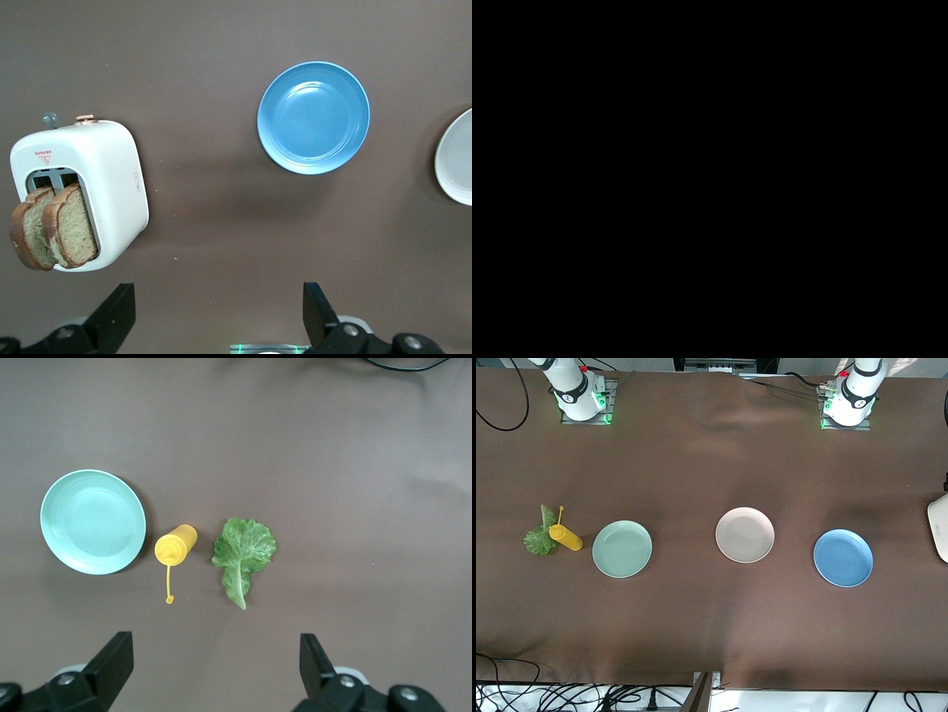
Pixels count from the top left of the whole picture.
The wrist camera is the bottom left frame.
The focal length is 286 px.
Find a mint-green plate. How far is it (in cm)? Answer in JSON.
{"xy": [92, 522], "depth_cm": 55.4}
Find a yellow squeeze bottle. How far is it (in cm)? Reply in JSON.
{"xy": [175, 545], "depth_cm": 41.1}
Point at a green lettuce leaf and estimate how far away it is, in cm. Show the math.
Position in the image: (242, 552)
Edges: (224, 586), (257, 522)
Apparent span = √((257 - 224)² + (586 - 522)²) = 72 px
Physical span ≈ 14.1 cm
Distance = focal length × physical span / apparent span = 286 × 14.1 / 72 = 56.0 cm
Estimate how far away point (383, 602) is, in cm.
58.4
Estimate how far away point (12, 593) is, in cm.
58.6
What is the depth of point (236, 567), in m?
0.545
